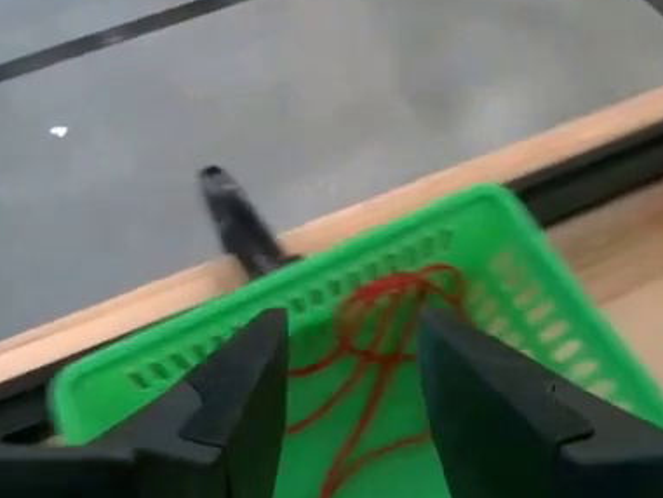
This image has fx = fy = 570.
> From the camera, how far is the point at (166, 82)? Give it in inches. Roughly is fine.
56 inches
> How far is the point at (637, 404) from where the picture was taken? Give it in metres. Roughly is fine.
0.15 metres
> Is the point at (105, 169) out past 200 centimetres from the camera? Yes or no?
no
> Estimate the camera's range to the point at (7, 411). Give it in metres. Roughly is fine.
0.19 metres
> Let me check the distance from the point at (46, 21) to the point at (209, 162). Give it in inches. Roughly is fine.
29 inches
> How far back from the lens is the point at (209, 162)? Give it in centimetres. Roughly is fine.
131 centimetres
